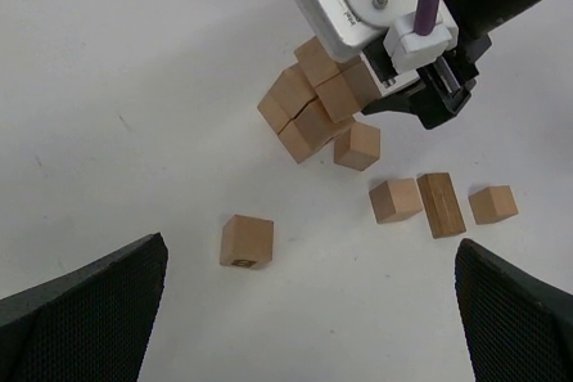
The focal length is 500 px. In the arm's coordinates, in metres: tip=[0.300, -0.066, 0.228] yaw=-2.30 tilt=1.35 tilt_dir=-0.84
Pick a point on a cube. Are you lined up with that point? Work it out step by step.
Cube: pixel (247, 238)
Going straight down, the gripper lands at: (174, 341)
Error right in the picture ≈ 0.036 m
Error up in the picture ≈ 0.070 m
Picture right, in the arm's axes = (cos(yaw), sin(yaw)) = (cos(-2.30), sin(-2.30)) = (-0.666, -0.746)
Picture up, in the arm's axes = (-sin(yaw), cos(yaw)) = (0.746, -0.666)
Move = error right × picture right + error up × picture up = 0.036 × (-0.666, -0.746) + 0.070 × (0.746, -0.666) = (0.028, -0.073) m
New position = tip + move = (0.300, -0.066) + (0.028, -0.073) = (0.328, -0.139) m
Distance to move = √(0.028² + (-0.073)²) = 0.078 m
Lined up (within 0.02 m)? 0.078 ≥ 0.02, so no
